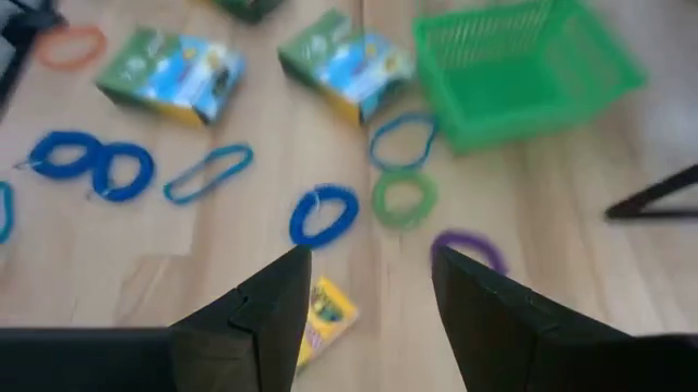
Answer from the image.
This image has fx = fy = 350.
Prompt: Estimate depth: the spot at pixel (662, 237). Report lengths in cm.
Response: 27.1 centimeters

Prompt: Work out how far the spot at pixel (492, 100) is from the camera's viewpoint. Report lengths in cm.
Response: 32.7 centimeters

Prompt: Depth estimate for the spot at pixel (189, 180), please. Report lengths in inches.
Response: 11.5 inches

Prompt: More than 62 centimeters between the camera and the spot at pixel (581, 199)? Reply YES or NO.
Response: NO

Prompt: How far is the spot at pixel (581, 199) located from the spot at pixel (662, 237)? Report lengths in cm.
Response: 6.3 centimeters

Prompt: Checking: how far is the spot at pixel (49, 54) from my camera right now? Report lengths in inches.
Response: 13.9 inches

